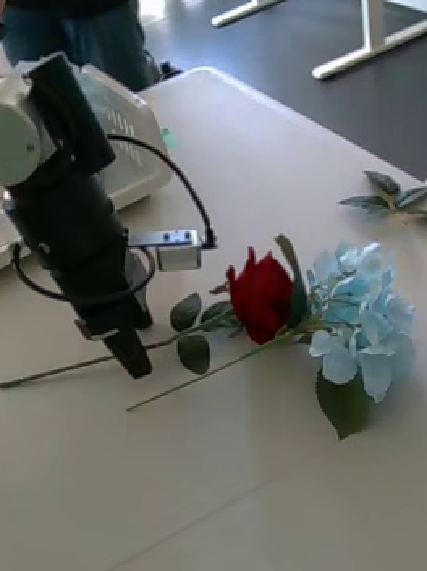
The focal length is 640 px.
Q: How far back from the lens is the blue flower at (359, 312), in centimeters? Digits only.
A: 53.5
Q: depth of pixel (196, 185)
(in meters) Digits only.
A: 0.922
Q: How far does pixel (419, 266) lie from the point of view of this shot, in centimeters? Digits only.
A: 68.5
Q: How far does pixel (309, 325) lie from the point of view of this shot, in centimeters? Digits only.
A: 58.7
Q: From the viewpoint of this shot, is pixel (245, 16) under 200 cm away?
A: no
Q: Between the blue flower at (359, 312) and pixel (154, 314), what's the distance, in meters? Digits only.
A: 0.267
